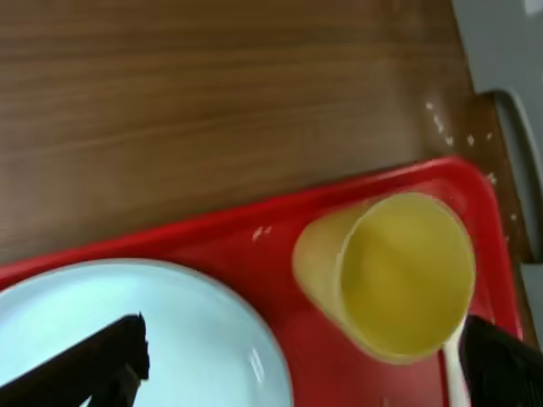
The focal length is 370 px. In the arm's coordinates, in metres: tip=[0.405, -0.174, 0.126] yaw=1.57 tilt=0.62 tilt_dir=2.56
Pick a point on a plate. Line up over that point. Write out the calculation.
Plate: pixel (218, 367)
Spot straight below the gripper: (222, 272)
Error right in the picture ≈ -0.001 m
Error up in the picture ≈ -0.055 m
Picture right, in the arm's axes = (cos(yaw), sin(yaw)) = (cos(1.57), sin(1.57)) = (0.001, 1.000)
Picture up, in the arm's axes = (-sin(yaw), cos(yaw)) = (-1.000, 0.001)
Move = error right × picture right + error up × picture up = -0.001 × (0.001, 1.000) + (-0.055) × (-1.000, 0.001) = (0.055, -0.001) m
Goal = tip + move = (0.405, -0.174) + (0.055, -0.001) = (0.460, -0.175) m
Distance to move = √(0.055² + (-0.001)²) = 0.055 m
Already lined up (within 0.02 m)? 0.055 ≥ 0.02, so no
